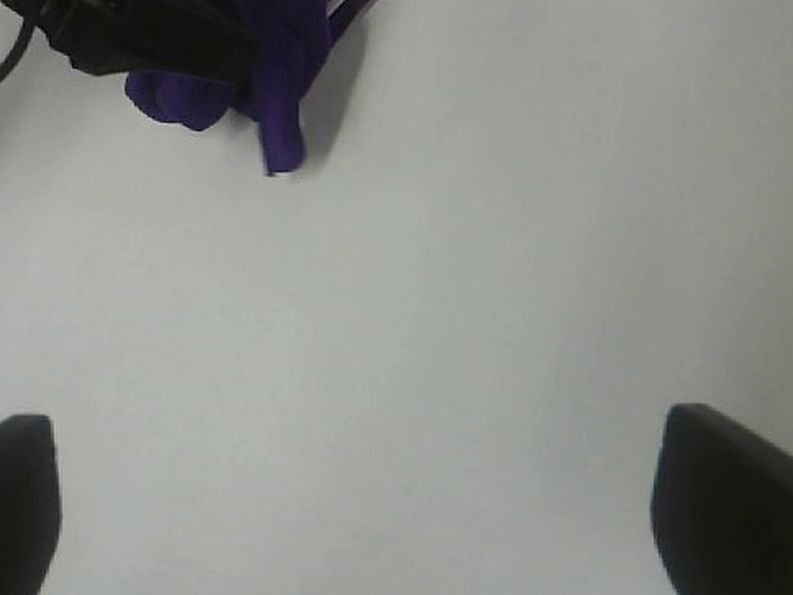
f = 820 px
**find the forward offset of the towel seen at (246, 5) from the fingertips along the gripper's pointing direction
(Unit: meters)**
0.340 meters

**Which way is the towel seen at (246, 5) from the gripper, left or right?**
left

